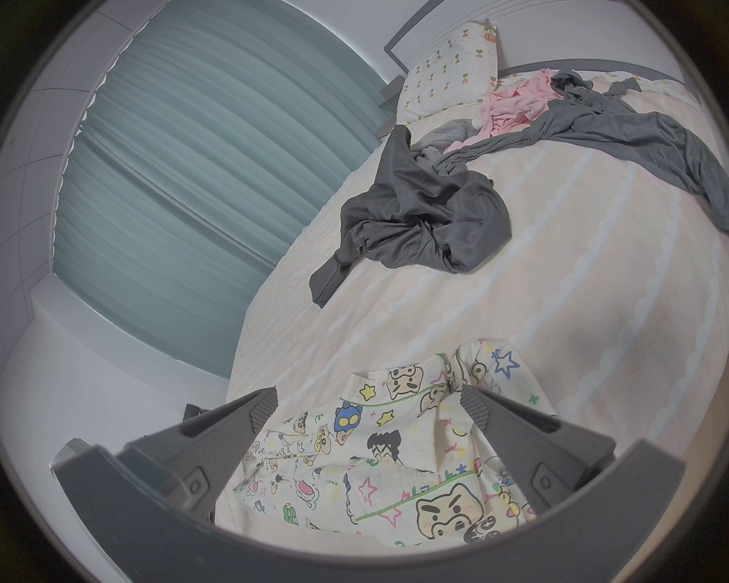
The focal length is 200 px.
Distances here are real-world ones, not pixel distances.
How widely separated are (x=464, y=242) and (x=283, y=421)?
468 millimetres

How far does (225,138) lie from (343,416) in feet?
5.540

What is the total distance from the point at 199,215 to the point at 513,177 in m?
1.770

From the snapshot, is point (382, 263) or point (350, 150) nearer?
point (382, 263)

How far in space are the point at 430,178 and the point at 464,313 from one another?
0.199 m

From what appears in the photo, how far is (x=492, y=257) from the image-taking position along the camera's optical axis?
0.219 meters

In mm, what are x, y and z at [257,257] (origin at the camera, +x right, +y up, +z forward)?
(-861, 279, 1464)

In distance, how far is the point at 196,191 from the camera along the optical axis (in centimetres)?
105.3

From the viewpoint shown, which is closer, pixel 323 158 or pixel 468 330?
pixel 468 330

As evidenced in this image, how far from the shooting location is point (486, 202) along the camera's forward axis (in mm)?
217

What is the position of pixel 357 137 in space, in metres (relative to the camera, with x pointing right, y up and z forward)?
(-0.048, 1.175, 1.253)

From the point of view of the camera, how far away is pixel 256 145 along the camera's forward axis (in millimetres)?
1056

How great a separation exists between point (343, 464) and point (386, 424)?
0.095 m

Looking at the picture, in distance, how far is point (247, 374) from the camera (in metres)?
0.682

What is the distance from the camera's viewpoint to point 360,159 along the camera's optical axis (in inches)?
52.42

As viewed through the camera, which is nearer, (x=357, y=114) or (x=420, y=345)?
(x=420, y=345)

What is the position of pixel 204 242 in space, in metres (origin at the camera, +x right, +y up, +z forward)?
(-1.260, 0.391, 1.260)

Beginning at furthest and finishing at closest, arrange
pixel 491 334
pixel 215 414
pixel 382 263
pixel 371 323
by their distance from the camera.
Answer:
pixel 382 263
pixel 371 323
pixel 491 334
pixel 215 414

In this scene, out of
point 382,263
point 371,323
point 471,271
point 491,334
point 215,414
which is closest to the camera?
point 215,414

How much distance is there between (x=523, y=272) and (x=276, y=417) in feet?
1.724

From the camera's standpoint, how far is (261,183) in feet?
3.944

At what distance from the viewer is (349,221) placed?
1.207 feet

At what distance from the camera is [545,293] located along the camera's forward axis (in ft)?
0.509
